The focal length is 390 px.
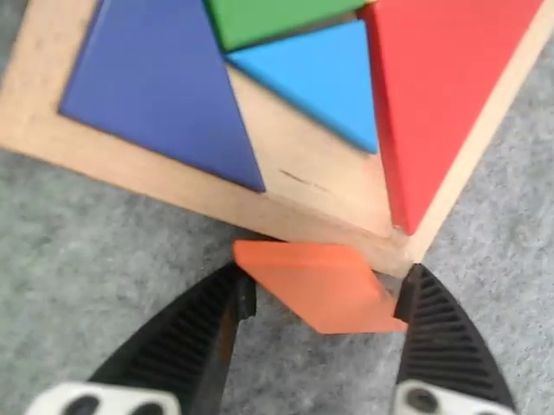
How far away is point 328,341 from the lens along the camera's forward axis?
0.138 meters

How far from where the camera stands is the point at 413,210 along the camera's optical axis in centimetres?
12.0

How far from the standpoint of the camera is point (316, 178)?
112 millimetres

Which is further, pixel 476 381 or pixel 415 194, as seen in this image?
pixel 415 194

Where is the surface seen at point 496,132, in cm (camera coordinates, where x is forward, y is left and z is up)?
(13.7, -7.3, 2.6)

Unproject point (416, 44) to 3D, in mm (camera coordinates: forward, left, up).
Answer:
(101, -34, 42)

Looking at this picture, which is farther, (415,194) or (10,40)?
(415,194)

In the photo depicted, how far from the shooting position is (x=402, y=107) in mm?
106

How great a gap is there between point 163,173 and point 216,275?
3.6 cm

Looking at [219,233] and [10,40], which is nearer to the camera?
[10,40]

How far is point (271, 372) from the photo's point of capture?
0.435ft

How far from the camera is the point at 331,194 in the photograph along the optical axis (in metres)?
0.115

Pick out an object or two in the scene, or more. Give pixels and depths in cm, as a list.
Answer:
- dark blue triangle [157, 78]: 8.1 cm
- orange parallelogram [325, 280]: 11.1 cm
- light blue triangle [316, 73]: 9.4 cm
- red triangle [441, 86]: 10.9 cm

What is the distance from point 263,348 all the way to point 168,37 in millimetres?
96

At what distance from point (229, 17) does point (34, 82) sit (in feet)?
0.130

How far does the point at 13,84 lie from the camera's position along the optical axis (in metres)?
0.072

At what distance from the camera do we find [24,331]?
9.6 centimetres

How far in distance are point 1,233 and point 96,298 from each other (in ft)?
0.088
